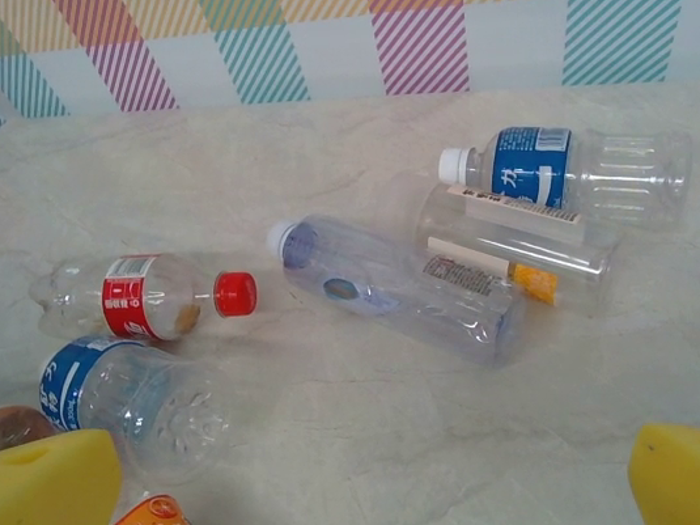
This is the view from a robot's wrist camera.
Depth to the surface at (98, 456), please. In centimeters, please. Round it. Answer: 9 centimeters
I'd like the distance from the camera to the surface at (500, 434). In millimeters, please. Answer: 282 millimeters
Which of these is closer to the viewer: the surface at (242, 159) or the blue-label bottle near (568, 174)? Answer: the blue-label bottle near (568, 174)
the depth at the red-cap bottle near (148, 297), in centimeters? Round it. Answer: 34 centimeters
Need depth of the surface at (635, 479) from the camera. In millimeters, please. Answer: 92 millimeters
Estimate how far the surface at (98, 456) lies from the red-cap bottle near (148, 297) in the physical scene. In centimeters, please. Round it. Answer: 27 centimeters
